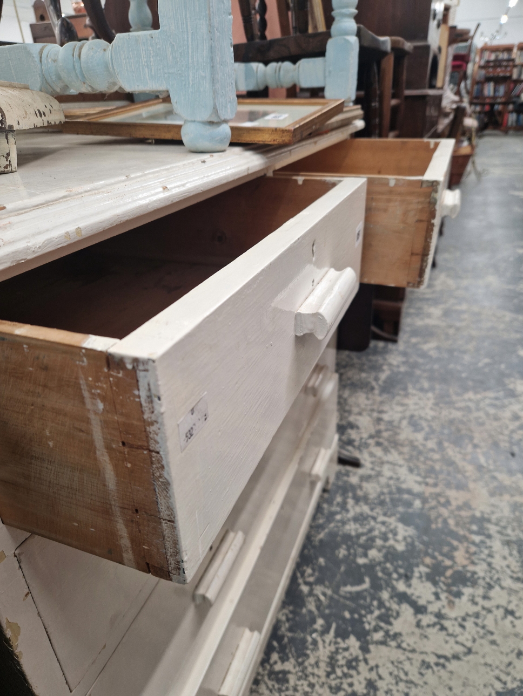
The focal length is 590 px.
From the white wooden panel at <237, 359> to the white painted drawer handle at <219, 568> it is 12.3 inches.
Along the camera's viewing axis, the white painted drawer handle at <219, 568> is 24.2 inches out.
